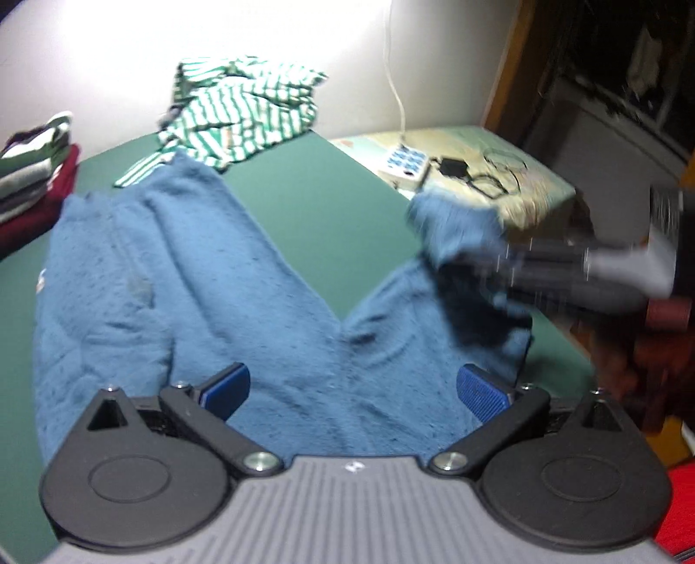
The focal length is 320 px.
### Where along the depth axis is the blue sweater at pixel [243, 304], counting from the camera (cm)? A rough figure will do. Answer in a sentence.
The blue sweater at pixel [243, 304] sits 25 centimetres from the camera.

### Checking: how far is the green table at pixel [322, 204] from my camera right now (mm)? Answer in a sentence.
The range from the camera to the green table at pixel [322, 204] is 380 millimetres.

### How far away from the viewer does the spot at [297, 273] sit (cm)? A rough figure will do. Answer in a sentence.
The camera sees the spot at [297, 273] at a depth of 30 centimetres.

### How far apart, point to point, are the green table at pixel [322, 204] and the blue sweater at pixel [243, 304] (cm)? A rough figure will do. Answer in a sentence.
A string stretched from the green table at pixel [322, 204] to the blue sweater at pixel [243, 304] would measure 18 centimetres.

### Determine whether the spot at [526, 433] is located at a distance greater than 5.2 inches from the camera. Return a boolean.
False

